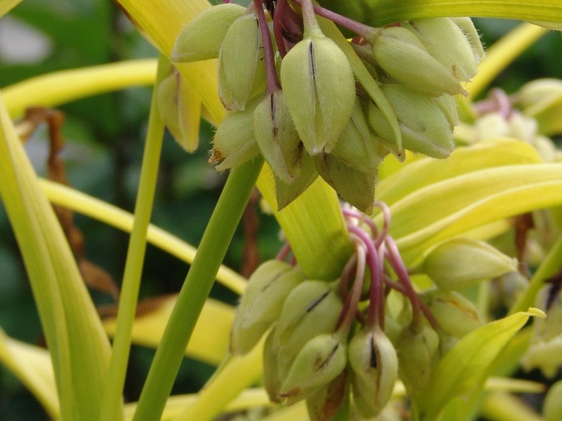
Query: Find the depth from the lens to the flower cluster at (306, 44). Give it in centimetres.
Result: The depth is 14 centimetres.
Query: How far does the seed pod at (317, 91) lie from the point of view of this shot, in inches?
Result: Roughly 6 inches.
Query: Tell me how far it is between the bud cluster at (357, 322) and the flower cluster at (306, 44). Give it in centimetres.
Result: About 5 centimetres, straight-line.
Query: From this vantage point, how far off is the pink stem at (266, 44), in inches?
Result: 6 inches, roughly.
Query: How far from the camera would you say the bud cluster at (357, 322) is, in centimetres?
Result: Approximately 18 centimetres.
